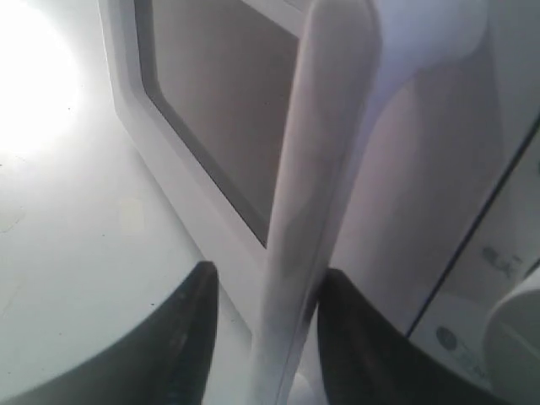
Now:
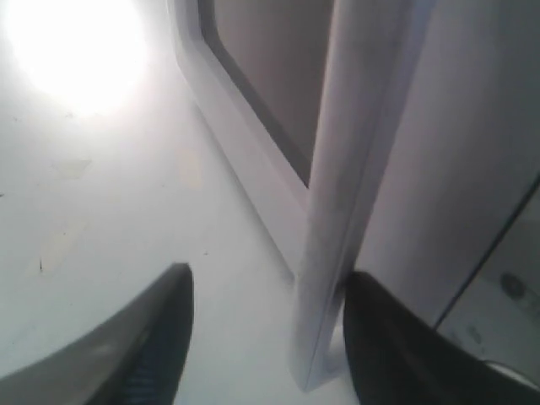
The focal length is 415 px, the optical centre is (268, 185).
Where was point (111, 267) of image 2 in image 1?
[50, 322]
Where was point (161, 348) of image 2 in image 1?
on the gripper
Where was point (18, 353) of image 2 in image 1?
out of view
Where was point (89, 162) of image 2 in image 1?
[21, 210]
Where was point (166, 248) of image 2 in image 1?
[109, 297]
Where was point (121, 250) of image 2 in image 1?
[60, 303]
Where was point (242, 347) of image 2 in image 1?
hidden
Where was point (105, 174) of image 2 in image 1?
[39, 222]
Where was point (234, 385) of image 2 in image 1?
out of view
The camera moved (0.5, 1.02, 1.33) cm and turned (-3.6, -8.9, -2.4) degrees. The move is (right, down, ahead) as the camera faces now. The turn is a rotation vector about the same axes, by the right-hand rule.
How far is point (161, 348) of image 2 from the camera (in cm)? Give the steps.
In image 1: it moves with the camera, so can't triangulate
Depth ≈ 8.9 cm
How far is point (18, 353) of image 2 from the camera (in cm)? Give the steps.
In image 1: out of view, so can't triangulate
Depth ≈ 22.5 cm
